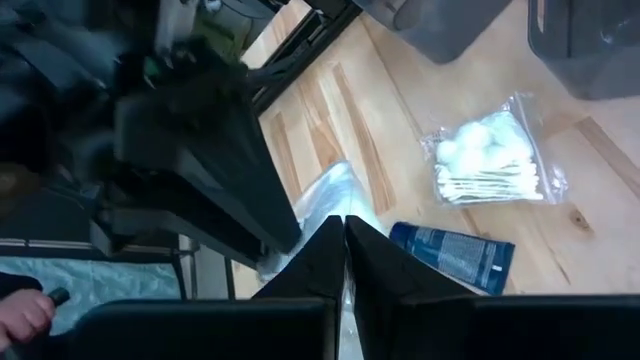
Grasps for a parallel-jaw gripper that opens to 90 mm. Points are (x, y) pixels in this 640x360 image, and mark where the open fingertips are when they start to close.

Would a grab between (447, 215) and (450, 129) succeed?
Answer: Yes

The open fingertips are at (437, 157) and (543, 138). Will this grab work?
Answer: No

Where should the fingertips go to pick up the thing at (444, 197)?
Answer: [[477, 209], [485, 113]]

